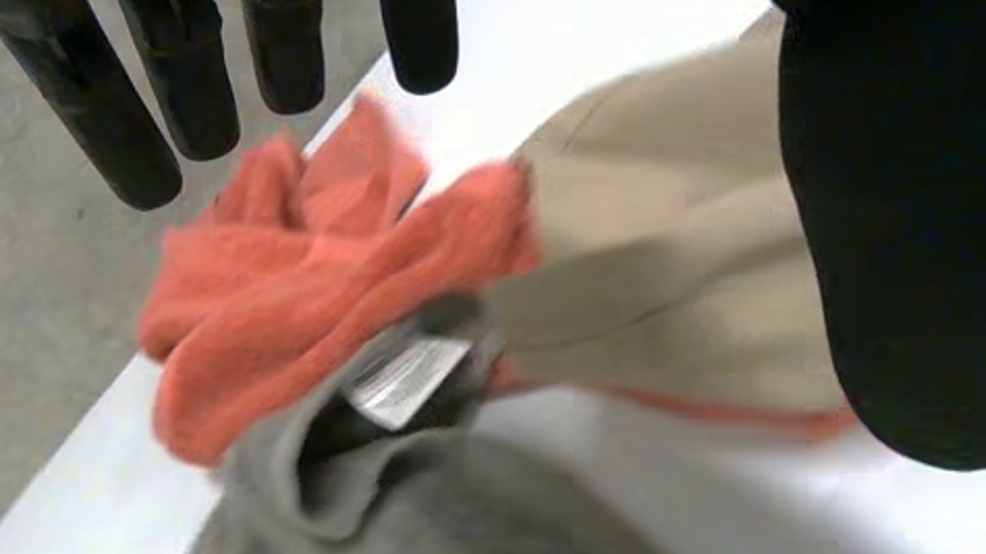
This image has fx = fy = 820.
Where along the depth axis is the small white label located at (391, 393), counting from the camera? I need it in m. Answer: 0.341m
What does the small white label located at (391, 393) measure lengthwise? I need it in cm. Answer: 4.8cm
